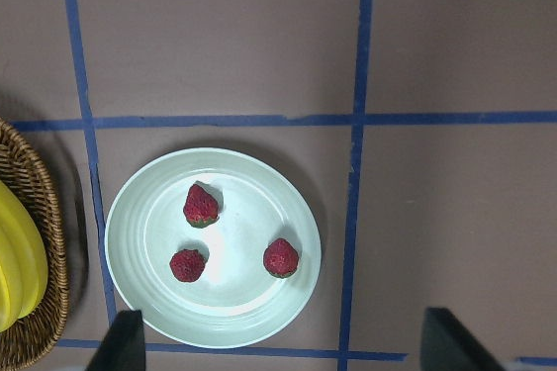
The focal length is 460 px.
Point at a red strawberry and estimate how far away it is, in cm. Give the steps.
Position in the image: (281, 257)
Opposite edges: (268, 247), (293, 272)
Span in the image = √((293 - 268)² + (272 - 247)²) = 35 px
Physical span ≈ 3.1 cm
Depth = focal length × physical span / span in the image = 460 × 3.1 / 35 = 40.7 cm
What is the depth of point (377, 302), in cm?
44.4
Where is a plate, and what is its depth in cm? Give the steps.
Position in the image: (236, 305)
Opposite edges: (105, 248), (320, 248)
Span in the image = 320 - 105 = 215 px
Physical span ≈ 19.6 cm
Depth = focal length × physical span / span in the image = 460 × 19.6 / 215 = 41.9 cm
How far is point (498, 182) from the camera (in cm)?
39.5
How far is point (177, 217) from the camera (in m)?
0.429
